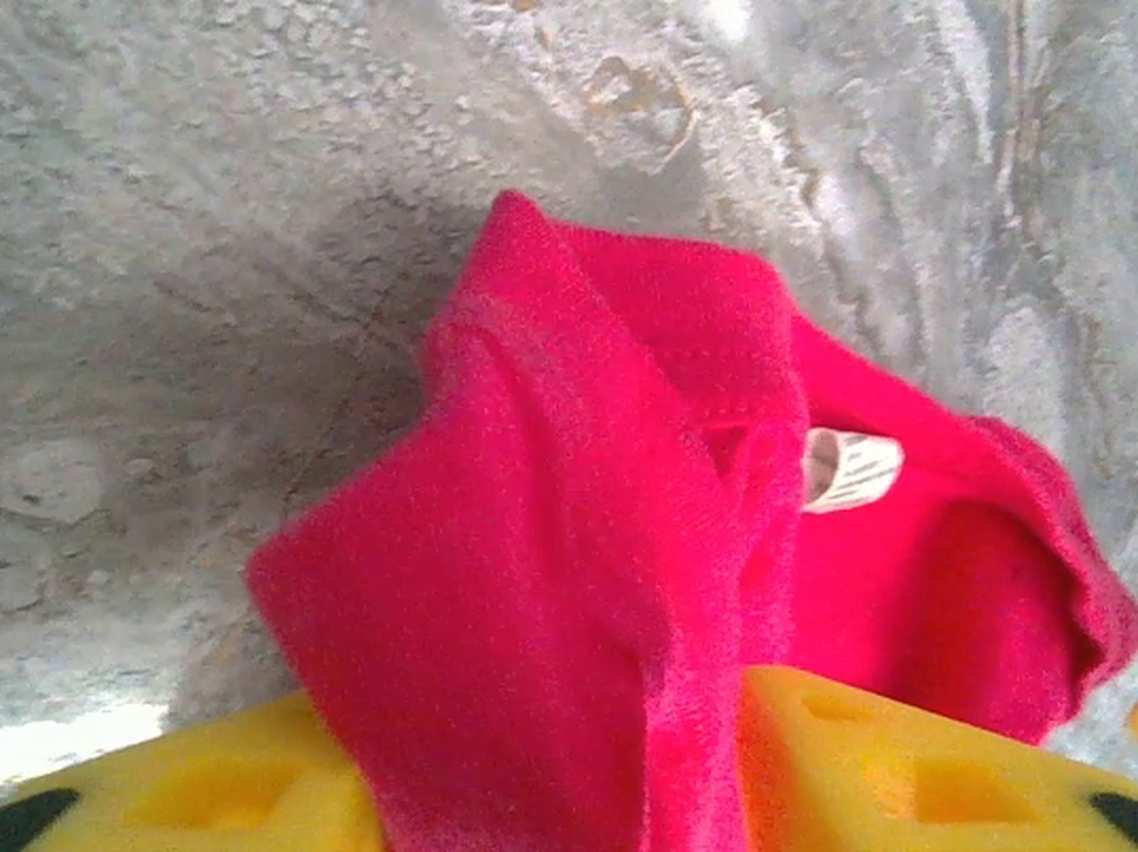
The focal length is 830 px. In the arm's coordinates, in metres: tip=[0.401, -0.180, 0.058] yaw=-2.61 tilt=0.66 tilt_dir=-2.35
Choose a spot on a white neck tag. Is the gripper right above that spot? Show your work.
White neck tag: pixel (849, 466)
Where the gripper would land: (580, 712)
Gap right in the image ≈ 0.067 m
Gap up in the image ≈ 0.011 m
Image right, in the arm's axes = (cos(yaw), sin(yaw)) = (cos(-2.61), sin(-2.61)) = (-0.862, -0.507)
Image up, in the arm's axes = (-sin(yaw), cos(yaw)) = (0.507, -0.862)
Move = gap right × image right + gap up × image up = 0.067 × (-0.862, -0.507) + 0.011 × (0.507, -0.862) = (-0.052, -0.043) m
Goal = tip + move = (0.401, -0.180) + (-0.052, -0.043) = (0.349, -0.223) m
Distance to move = √((-0.052)² + (-0.043)²) = 0.067 m
Lined up (within 0.02 m)? 0.067 ≥ 0.02, so no
